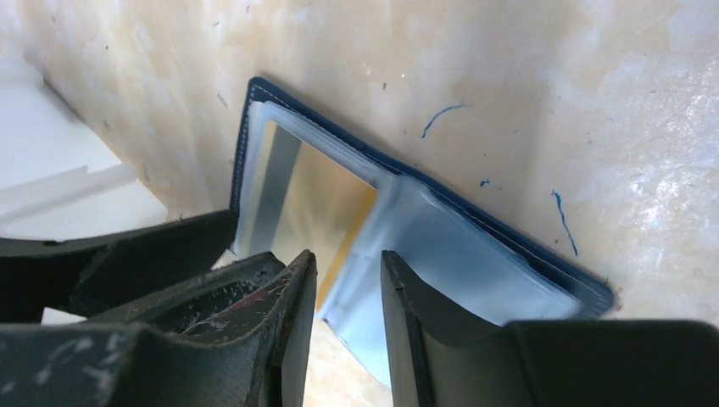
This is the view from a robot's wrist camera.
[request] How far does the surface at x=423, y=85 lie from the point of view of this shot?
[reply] Estimated at 125 mm.
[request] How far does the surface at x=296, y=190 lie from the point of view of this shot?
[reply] Estimated at 167 mm.
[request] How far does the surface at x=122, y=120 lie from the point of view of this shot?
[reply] Estimated at 215 mm.
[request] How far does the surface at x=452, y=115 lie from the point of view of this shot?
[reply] Estimated at 125 mm.
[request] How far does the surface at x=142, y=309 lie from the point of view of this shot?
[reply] Estimated at 120 mm.
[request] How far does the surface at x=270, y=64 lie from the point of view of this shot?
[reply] Estimated at 151 mm.
